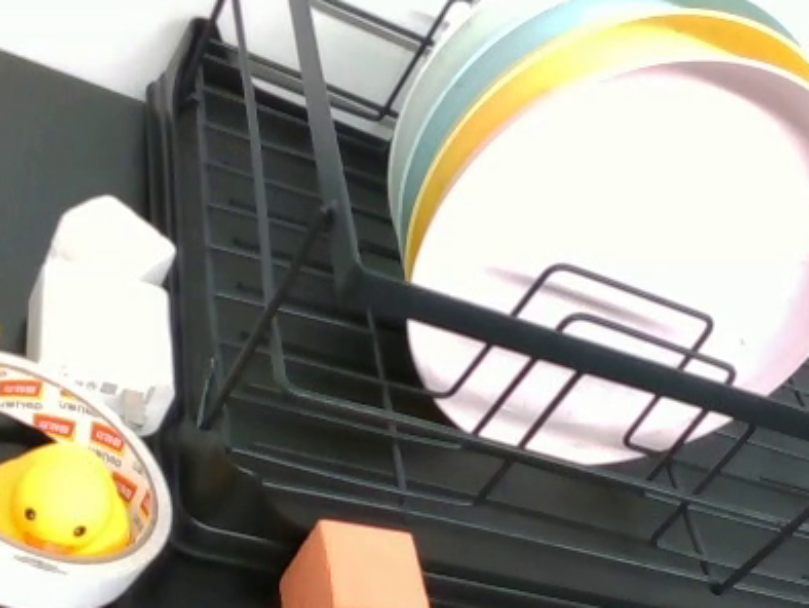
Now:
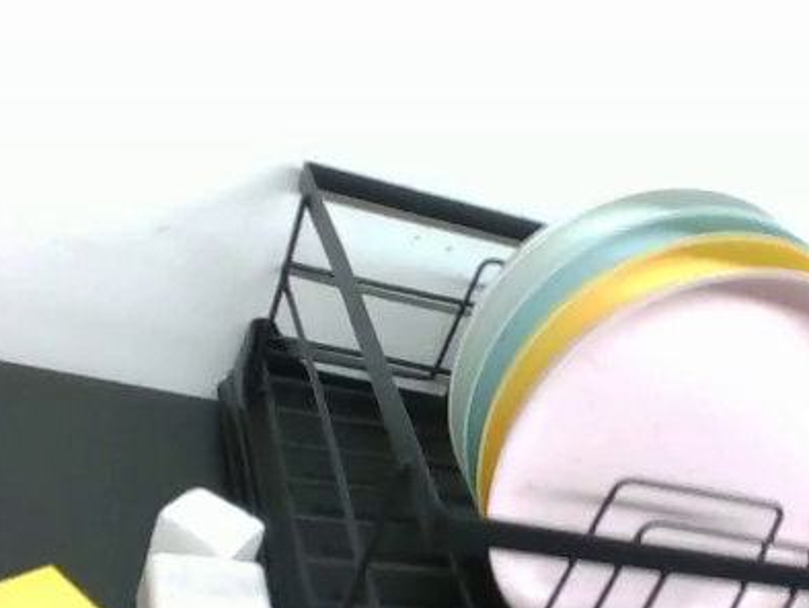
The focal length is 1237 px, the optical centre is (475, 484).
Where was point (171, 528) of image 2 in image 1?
[74, 235]
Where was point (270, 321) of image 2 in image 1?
[211, 22]
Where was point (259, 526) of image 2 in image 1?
[171, 249]
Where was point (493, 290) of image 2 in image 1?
[457, 31]
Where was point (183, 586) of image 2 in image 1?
[80, 299]
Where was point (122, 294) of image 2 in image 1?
out of view
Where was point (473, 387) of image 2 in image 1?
[418, 137]
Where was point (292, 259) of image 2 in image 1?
out of view
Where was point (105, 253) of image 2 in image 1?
out of view
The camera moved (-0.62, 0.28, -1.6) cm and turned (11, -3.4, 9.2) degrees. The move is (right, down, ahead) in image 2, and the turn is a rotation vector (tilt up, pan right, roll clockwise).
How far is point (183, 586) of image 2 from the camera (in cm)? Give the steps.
Match in image 1: (80, 299)
Lens distortion: small
With the camera's turn undone = (80, 299) rotated by (-11, 3.4, -9.2) degrees = (156, 596)
Parallax in x = 156 - 183 = -27 px
Pixels from centre = 156 - 475 = -319 px
Depth = (focal length * move right - pixels from centre * move ahead) / parallax = (1237 * (-0.62) - (-319) * (-1.6)) / (-27) = (-766.94 - 510.4) / (-27) = -1277.34 / (-27) = 47.3 cm
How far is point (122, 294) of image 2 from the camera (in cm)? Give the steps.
Match in image 1: out of view, so can't triangulate
Depth ~ 63.1 cm
